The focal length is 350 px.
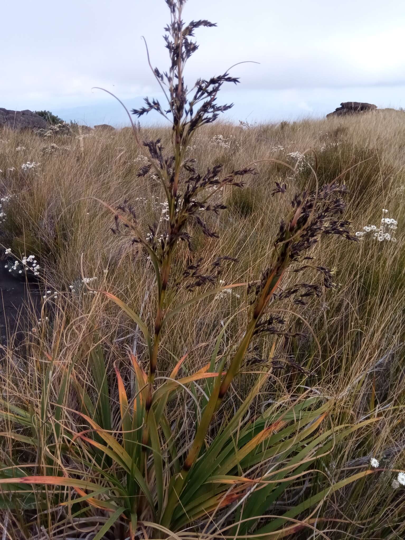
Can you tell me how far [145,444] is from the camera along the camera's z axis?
1075mm

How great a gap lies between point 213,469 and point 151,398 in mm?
402

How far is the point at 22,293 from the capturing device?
314cm

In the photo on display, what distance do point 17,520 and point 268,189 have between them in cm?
399

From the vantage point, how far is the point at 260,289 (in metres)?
0.85

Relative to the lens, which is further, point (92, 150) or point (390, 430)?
point (92, 150)

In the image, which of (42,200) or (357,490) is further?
(42,200)

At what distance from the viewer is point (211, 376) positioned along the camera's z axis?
1.39 m

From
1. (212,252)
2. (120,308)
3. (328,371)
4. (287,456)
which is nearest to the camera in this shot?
(287,456)

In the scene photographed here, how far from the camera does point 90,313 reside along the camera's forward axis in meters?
1.48

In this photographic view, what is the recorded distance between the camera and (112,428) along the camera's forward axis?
1591mm

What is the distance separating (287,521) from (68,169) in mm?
4464

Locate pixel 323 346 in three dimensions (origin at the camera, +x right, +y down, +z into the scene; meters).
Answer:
(0.70, 0.44, 2.01)

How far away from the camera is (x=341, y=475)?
1.34m

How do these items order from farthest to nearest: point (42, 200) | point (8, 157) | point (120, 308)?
point (8, 157) > point (42, 200) > point (120, 308)

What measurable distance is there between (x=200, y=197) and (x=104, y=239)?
59.7 inches

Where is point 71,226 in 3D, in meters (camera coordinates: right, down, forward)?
(-1.32, -0.44, 3.50)

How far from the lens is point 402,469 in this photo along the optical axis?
4.18 ft

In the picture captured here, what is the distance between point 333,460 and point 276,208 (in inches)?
102

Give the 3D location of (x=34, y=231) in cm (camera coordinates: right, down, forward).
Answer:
(-172, -39, 355)

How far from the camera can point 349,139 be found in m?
6.35

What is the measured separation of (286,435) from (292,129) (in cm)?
988
